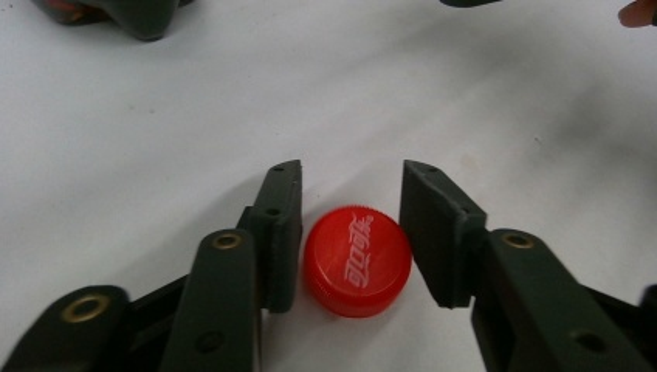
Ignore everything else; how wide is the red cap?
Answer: 2.9cm.
